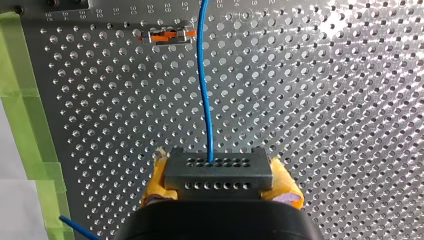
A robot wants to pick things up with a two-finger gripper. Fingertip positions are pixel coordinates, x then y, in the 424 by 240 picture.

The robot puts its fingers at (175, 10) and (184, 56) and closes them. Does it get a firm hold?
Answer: Yes

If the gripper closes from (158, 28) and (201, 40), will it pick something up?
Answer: No

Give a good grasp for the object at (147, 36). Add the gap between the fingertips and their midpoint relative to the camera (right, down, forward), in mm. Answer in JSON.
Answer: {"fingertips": [[170, 13], [176, 54]], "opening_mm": 31, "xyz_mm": [-30, -72, 232]}

